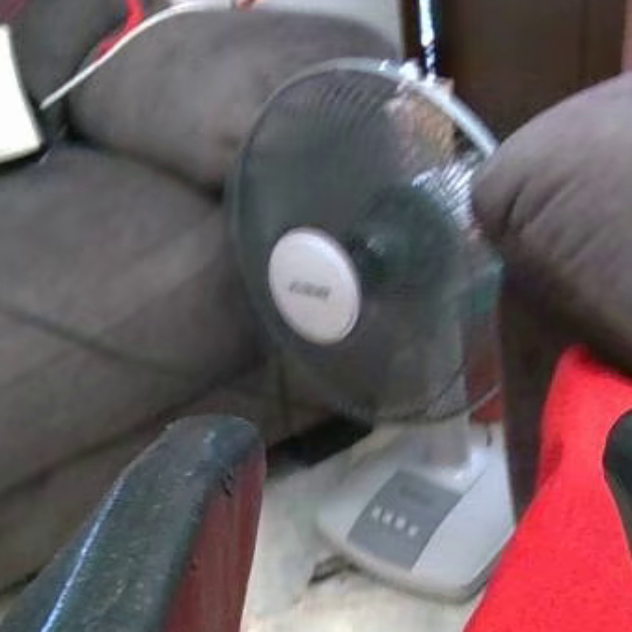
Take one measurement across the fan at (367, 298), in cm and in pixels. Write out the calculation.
True size ~ 55.3 cm
Opposite edges: (355, 59), (382, 577)
Size in the image = sqrt((382 - 355)**2 + (577 - 59)**2) = 519 px
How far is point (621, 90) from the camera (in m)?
0.46
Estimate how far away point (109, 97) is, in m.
0.98
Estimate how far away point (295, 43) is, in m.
0.82
